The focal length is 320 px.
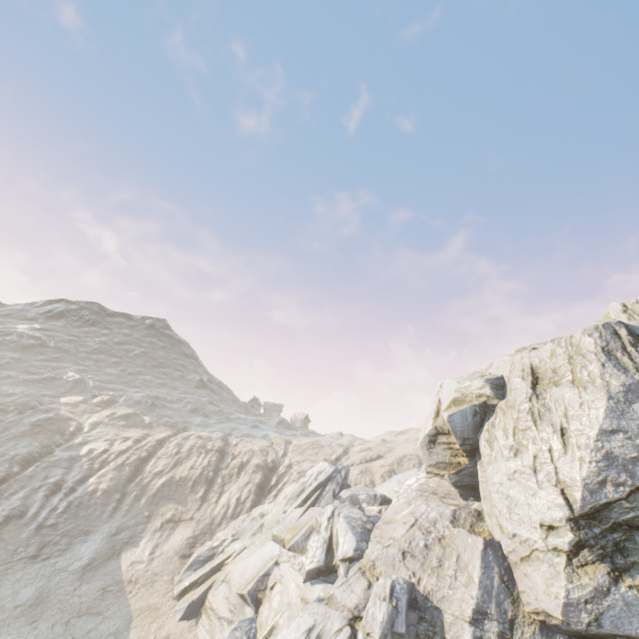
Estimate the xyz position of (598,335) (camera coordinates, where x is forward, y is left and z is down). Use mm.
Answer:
(17406, -15203, 898)

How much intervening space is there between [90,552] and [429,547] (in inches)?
1123

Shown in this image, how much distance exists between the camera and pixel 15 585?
923 inches

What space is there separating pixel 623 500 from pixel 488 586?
7.73 metres

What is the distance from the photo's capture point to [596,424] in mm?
14961

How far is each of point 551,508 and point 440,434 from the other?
10809 mm

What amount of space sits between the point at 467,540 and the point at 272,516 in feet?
65.1

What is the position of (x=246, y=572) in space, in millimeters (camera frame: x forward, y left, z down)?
(24734, 5681, 19594)

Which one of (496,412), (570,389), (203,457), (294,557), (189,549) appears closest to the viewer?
(570,389)

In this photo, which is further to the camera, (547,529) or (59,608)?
(59,608)

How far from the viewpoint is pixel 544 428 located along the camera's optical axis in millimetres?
17406

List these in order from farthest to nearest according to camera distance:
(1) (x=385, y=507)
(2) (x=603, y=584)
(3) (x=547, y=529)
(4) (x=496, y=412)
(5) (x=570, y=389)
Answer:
(1) (x=385, y=507)
(4) (x=496, y=412)
(5) (x=570, y=389)
(3) (x=547, y=529)
(2) (x=603, y=584)

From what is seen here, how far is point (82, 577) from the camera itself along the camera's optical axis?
82.9 feet

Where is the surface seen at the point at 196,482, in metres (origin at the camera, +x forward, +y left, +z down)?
(39.75, 15.34, 20.31)

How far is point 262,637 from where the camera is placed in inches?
769

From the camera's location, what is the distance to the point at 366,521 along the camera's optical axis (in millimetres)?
24375

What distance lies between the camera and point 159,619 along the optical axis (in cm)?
2273

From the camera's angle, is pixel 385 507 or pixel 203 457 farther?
pixel 203 457

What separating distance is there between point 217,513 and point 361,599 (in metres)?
22.1

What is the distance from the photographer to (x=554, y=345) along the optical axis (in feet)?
65.5

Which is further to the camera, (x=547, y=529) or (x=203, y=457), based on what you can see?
(x=203, y=457)

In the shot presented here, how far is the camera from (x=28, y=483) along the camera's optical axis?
32.4m

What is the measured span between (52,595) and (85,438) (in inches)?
952
